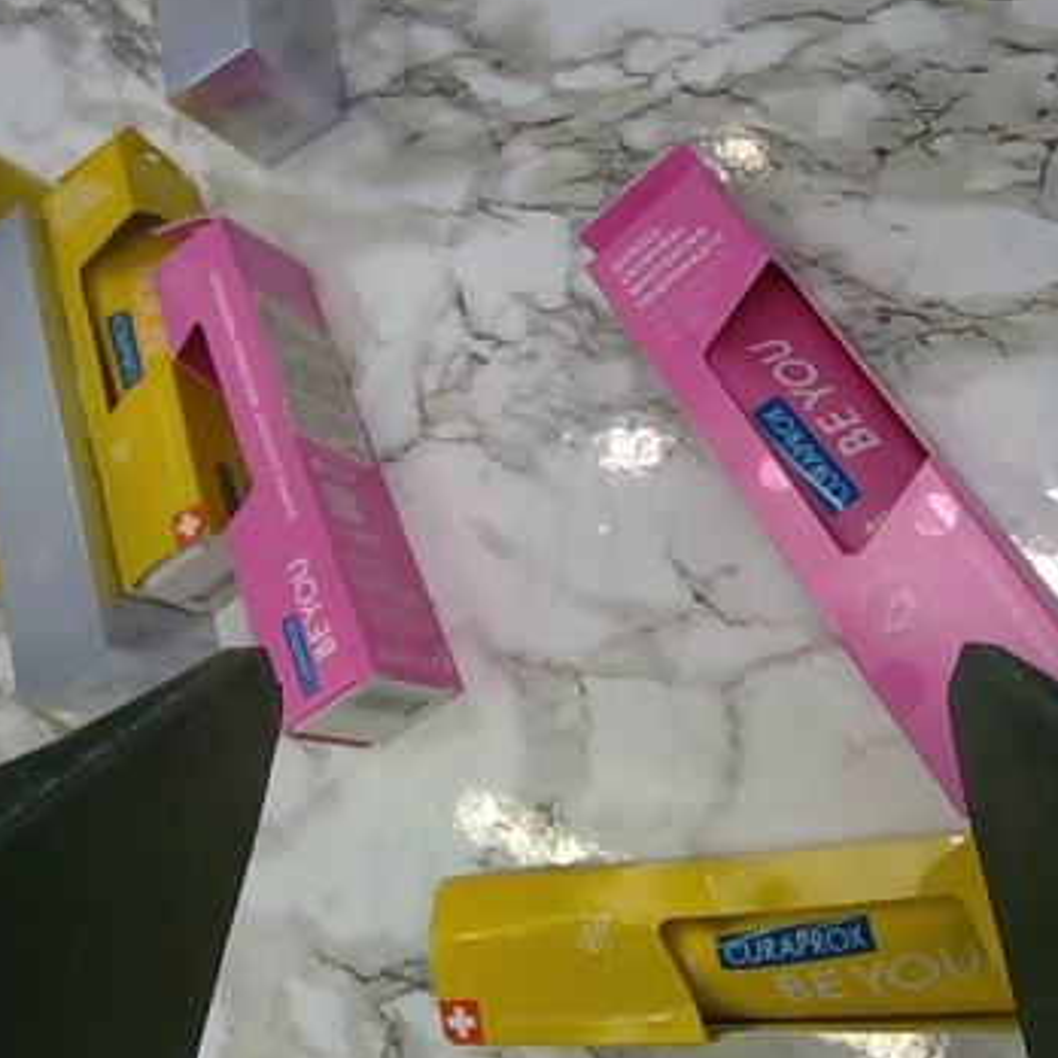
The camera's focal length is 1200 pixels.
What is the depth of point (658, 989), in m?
0.24
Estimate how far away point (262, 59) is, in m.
0.36
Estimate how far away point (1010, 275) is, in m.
0.28
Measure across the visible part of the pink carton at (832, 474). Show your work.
Real span: about 3.9 cm
Opposite edges: (764, 522), (909, 422)
Span in the image = sqrt((909 - 764)^2 + (522 - 422)^2) = 176 px
